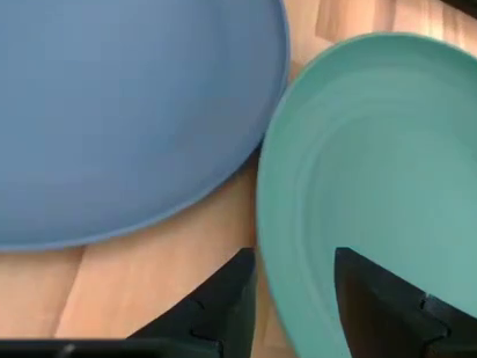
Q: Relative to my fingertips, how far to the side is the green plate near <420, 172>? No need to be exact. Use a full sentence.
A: Measured sideways from the fingers, the position of the green plate near <420, 172> is 10 cm right.
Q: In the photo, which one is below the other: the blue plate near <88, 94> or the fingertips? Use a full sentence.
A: The fingertips appear below the blue plate near <88, 94> in the photo.
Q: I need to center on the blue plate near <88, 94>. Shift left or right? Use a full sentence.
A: Relative to my fingers, the blue plate near <88, 94> is on my left.
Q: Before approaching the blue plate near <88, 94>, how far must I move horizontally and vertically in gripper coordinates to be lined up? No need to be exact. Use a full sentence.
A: The alignment correction needed for the blue plate near <88, 94> in the end effector's frame is 10 cm left and 4 cm up.
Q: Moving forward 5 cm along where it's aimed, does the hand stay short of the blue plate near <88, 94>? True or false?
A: True
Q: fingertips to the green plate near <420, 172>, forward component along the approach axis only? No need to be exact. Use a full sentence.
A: Looking down the gripper's axis, the fingertips are behind the green plate near <420, 172> by 15 cm.
